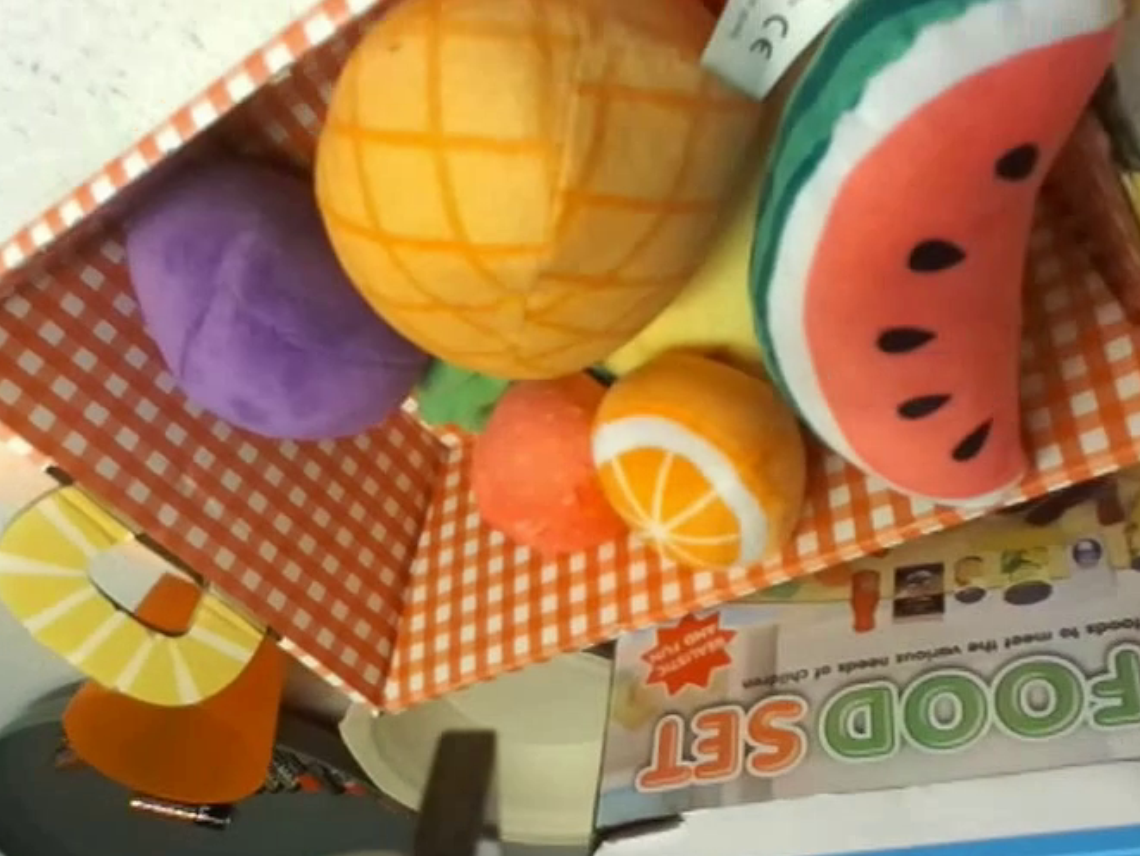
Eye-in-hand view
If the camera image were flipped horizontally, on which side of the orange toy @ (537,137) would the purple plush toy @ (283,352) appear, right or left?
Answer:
Right.
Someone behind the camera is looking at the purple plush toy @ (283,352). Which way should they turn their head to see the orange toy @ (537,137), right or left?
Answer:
Right.
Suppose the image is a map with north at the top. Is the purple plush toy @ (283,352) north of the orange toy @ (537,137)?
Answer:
No.
